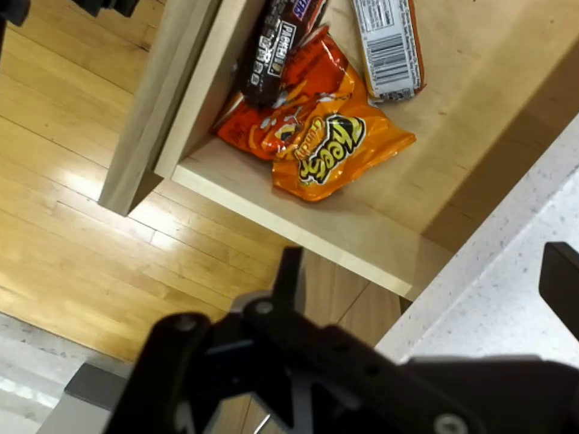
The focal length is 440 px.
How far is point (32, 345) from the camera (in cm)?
156.6
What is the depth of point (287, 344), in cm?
9.6
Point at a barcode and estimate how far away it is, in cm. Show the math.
Location: (386, 53)
Opposite edges: (382, 37), (393, 81)
Apparent span = √((393 - 382)² + (81 - 37)²) = 45 px
Physical span ≈ 3.1 cm
Depth = focal length × physical span / apparent span = 440 × 3.1 / 45 = 30.3 cm
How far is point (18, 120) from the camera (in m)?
1.201
